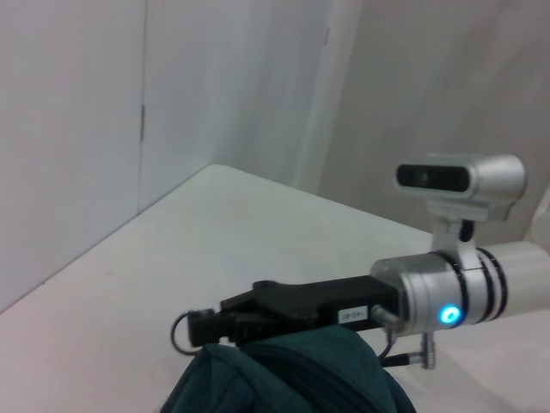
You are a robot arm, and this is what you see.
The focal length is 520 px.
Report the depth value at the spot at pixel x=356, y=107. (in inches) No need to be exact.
Estimated at 58 inches.

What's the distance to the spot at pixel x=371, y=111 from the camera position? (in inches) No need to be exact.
I'd say 57 inches.

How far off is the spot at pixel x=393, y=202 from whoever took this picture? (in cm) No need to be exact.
Approximately 156 centimeters.

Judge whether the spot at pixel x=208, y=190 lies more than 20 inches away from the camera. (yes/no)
yes

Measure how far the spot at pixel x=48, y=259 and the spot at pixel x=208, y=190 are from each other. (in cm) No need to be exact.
My estimate is 28 centimeters.

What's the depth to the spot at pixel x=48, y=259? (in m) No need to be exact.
Close to 0.53 meters.

